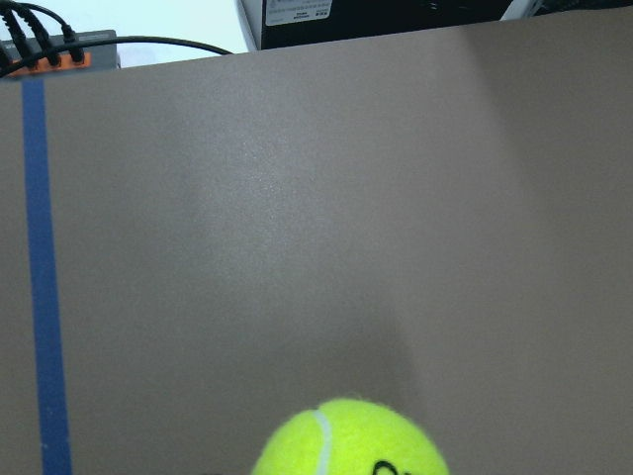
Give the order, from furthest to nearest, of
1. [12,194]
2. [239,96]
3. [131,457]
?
1. [239,96]
2. [12,194]
3. [131,457]

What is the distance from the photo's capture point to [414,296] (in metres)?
0.21

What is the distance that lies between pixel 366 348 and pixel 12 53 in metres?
0.30

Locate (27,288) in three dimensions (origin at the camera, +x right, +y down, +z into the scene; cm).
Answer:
(-12.2, 2.2, 19.2)

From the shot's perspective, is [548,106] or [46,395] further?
[548,106]

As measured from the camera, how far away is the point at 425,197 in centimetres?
23.3

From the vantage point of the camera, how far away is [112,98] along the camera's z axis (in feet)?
0.75

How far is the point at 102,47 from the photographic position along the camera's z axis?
0.31m

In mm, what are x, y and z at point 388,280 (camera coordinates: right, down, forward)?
(34, 21, 215)

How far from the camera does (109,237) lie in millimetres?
204

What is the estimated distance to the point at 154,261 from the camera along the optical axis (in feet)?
0.67

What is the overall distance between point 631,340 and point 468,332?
0.276 ft

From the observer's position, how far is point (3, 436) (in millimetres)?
173

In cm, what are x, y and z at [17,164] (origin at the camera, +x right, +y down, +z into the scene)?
(-13.8, -3.3, 21.0)

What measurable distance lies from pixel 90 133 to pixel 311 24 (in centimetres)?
19.6

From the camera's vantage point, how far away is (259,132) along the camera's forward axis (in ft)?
0.77

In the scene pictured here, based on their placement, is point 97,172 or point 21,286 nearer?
point 21,286

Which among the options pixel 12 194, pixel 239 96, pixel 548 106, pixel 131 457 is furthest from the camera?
pixel 548 106

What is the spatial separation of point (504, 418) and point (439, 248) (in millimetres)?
81

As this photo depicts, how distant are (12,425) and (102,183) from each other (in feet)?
0.35

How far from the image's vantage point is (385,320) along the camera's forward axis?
208 millimetres

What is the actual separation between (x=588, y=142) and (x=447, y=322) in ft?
0.46
